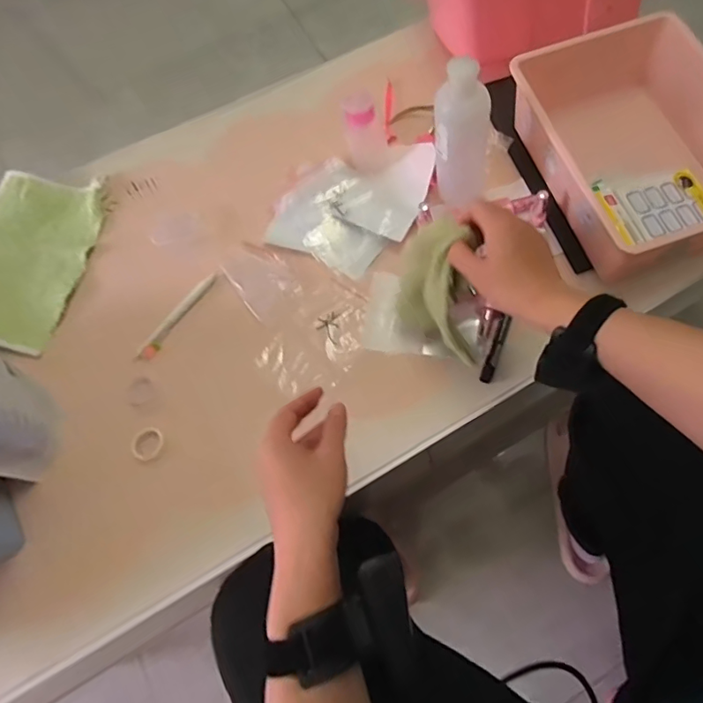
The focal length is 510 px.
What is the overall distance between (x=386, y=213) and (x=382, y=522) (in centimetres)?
49.7

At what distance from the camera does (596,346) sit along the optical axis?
0.366 metres

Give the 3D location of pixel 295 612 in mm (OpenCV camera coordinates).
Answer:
(-30, 160, 345)

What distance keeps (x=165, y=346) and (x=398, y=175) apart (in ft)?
1.192

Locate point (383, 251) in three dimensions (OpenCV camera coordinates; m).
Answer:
(0.047, -0.136, 0.666)

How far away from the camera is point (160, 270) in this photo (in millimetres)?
703

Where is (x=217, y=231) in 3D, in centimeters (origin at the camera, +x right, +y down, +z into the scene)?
(-17.3, -16.6, 70.5)

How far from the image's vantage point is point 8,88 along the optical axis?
165.6 cm

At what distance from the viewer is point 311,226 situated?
0.681 m

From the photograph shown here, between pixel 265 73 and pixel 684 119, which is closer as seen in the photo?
pixel 684 119

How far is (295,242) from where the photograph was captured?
682 millimetres

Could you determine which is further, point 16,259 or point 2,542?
point 16,259

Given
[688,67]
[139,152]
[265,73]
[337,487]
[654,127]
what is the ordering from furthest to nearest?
[265,73] → [139,152] → [654,127] → [688,67] → [337,487]

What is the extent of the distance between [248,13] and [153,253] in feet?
3.646

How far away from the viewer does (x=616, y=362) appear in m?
0.360

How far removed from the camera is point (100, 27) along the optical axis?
159.9 centimetres

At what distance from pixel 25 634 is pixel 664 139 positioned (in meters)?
0.961

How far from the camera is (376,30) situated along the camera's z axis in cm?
125.7

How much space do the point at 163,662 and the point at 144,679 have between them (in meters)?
0.031

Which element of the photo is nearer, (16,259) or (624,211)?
(624,211)

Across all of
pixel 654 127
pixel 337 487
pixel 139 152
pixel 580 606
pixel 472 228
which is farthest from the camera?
pixel 139 152

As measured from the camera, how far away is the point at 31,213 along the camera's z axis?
754 millimetres

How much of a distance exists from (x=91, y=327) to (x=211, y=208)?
21.2 cm
